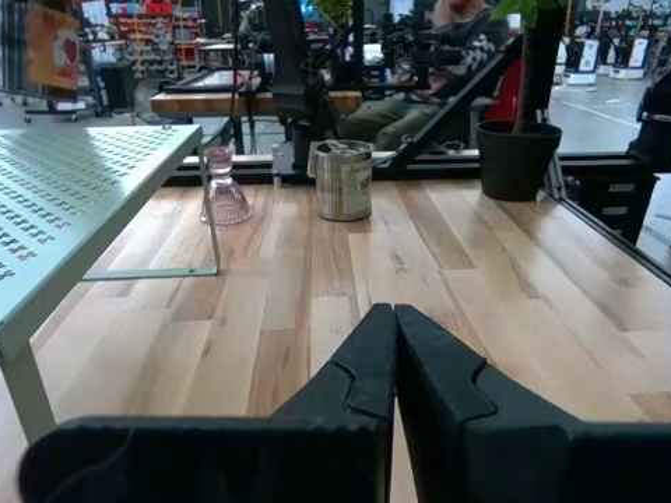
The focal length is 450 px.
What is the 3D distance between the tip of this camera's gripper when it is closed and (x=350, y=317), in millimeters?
298

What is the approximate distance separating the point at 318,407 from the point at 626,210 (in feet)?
2.59

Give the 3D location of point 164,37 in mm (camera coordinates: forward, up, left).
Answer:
(3899, 1822, 1450)

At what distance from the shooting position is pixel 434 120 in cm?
71.2

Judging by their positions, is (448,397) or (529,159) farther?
(529,159)

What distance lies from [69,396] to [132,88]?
4583 mm

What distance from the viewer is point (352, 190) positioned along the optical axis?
1.931 ft

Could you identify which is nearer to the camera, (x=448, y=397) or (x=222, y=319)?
(x=448, y=397)

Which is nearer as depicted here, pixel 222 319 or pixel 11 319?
pixel 11 319

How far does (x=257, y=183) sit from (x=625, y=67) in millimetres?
3755

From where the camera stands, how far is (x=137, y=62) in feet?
13.15

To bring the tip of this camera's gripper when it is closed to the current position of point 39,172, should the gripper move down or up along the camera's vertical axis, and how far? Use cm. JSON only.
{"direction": "up", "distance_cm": 7.2}

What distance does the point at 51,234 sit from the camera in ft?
0.70

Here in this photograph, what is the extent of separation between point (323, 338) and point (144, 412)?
143 millimetres

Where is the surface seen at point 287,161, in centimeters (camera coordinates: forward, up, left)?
(75.8, 14.9, 7.9)

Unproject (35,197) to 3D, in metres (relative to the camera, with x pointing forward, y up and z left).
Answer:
(0.263, 0.031, 0.170)

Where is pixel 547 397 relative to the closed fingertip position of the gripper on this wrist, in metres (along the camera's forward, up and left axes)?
(0.200, -0.082, -0.134)

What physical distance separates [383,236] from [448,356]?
0.48 meters

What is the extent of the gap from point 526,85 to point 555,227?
21.5cm

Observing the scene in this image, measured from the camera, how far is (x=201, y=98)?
5.455 feet

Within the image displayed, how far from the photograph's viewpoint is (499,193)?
65.4cm

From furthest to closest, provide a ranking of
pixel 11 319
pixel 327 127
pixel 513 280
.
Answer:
pixel 327 127 > pixel 513 280 > pixel 11 319

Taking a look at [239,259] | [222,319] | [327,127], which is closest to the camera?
[222,319]

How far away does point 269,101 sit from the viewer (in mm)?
1538

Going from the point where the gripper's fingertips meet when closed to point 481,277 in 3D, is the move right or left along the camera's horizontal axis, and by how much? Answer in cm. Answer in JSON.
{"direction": "right", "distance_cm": 13.5}

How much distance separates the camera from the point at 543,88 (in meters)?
0.64

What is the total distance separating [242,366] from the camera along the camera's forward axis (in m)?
0.35
